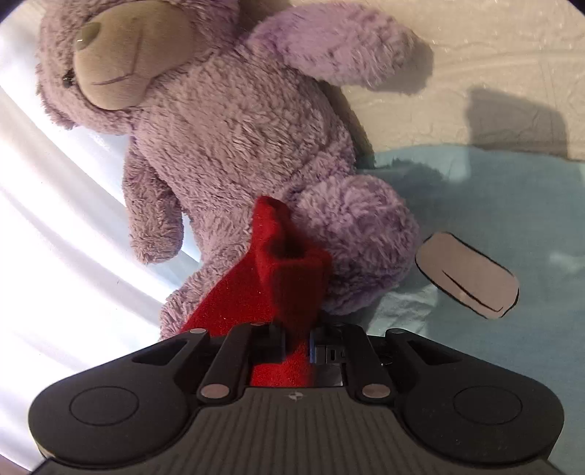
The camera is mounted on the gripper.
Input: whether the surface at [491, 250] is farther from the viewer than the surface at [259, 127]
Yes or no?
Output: no
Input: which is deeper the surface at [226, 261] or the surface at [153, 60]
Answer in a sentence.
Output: The surface at [226, 261] is the more distant one.
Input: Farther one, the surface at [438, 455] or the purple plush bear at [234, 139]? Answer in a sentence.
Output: The purple plush bear at [234, 139] is farther.
